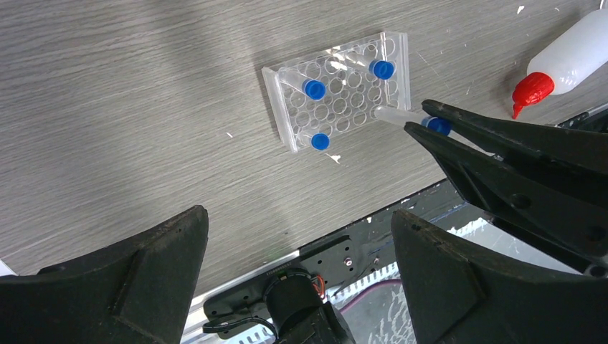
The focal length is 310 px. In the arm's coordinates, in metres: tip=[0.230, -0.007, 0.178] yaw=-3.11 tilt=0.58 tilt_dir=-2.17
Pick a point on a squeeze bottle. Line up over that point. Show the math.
Squeeze bottle: at (575, 55)
Where the gripper would land: (237, 125)
Error right in the picture ≈ 0.392 m
Error up in the picture ≈ 0.059 m
Picture right, in the arm's axes = (cos(yaw), sin(yaw)) = (cos(-3.11), sin(-3.11)) = (-1.000, -0.032)
Picture up, in the arm's axes = (-sin(yaw), cos(yaw)) = (0.032, -1.000)
Move = error right × picture right + error up × picture up = 0.392 × (-1.000, -0.032) + 0.059 × (0.032, -1.000) = (-0.390, -0.072) m
Target = tip + move = (0.230, -0.007) + (-0.390, -0.072) = (-0.160, -0.079) m
Length of the move = √((-0.390)² + (-0.072)²) = 0.397 m
Lined up to begin with (within 0.02 m)? 0.397 ≥ 0.02, so no
